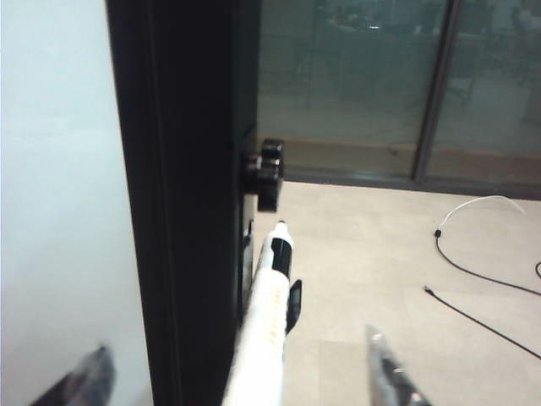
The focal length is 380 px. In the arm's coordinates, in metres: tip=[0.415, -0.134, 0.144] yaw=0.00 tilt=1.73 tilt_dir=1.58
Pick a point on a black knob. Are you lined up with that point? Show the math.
Black knob: at (269, 173)
Going straight down, the gripper lands at: (238, 383)
Error right in the image ≈ 0.004 m
Error up in the image ≈ 0.031 m
Image right, in the arm's axes = (cos(yaw), sin(yaw)) = (cos(0.00), sin(0.00)) = (1.000, 0.000)
Image up, in the arm's axes = (-sin(yaw), cos(yaw)) = (0.000, 1.000)
Move = error right * image right + error up * image up = 0.004 * (1.000, 0.000) + 0.031 * (0.000, 1.000) = (0.004, 0.031) m
Goal = tip + move = (0.415, -0.134) + (0.004, 0.031) = (0.419, -0.103) m
Length of the move = sqrt(0.004^2 + 0.031^2) = 0.031 m
Lined up (within 0.02 m)? 0.031 >= 0.02, so no
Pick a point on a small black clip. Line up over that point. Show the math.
Small black clip: at (293, 305)
Going straight down, the gripper lands at: (238, 383)
Error right in the image ≈ 0.016 m
Error up in the image ≈ 0.037 m
Image right, in the arm's axes = (cos(yaw), sin(yaw)) = (cos(0.00), sin(0.00)) = (1.000, 0.000)
Image up, in the arm's axes = (-sin(yaw), cos(yaw)) = (0.000, 1.000)
Move = error right * image right + error up * image up = 0.016 * (1.000, 0.000) + 0.037 * (0.000, 1.000) = (0.016, 0.037) m
Goal = tip + move = (0.415, -0.134) + (0.016, 0.037) = (0.431, -0.097) m
Length of the move = sqrt(0.016^2 + 0.037^2) = 0.040 m
Lined up before the move (within 0.02 m)? 0.040 >= 0.02, so no
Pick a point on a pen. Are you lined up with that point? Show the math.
Pen: at (269, 314)
Going straight down, the gripper lands at: (238, 383)
Error right in the image ≈ 0.007 m
Error up in the image ≈ 0.028 m
Image right, in the arm's axes = (cos(yaw), sin(yaw)) = (cos(0.00), sin(0.00)) = (1.000, 0.000)
Image up, in the arm's axes = (-sin(yaw), cos(yaw)) = (0.000, 1.000)
Move = error right * image right + error up * image up = 0.007 * (1.000, 0.000) + 0.028 * (0.000, 1.000) = (0.007, 0.028) m
Goal = tip + move = (0.415, -0.134) + (0.007, 0.028) = (0.422, -0.106) m
Length of the move = sqrt(0.007^2 + 0.028^2) = 0.029 m
Lined up (within 0.02 m)? 0.029 >= 0.02, so no
